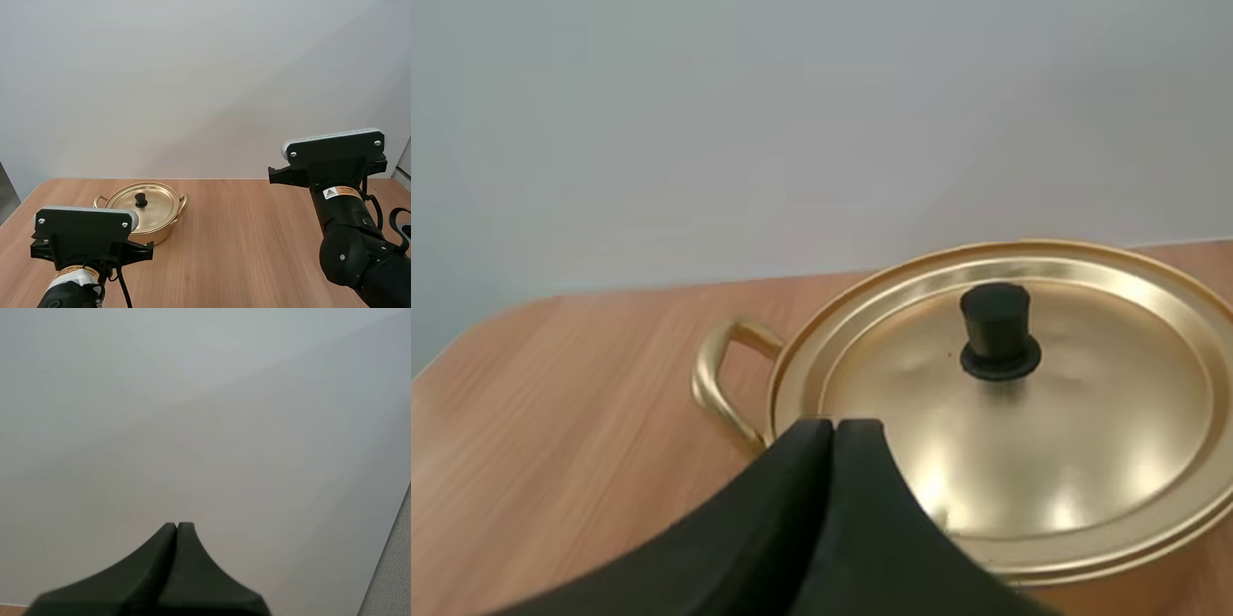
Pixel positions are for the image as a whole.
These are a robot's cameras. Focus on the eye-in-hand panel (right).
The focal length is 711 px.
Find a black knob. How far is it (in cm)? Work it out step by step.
Location: (999, 328)
Edge pixels: (1000, 282), (1000, 380)
Size in the image = 380 - 282 = 98 px
True size ≈ 3.2 cm
Depth = focal length · true size / size in the image = 711 · 3.2 / 98 = 23.2 cm
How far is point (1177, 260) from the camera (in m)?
0.413
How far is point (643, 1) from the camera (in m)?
0.367
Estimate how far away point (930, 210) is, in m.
0.429
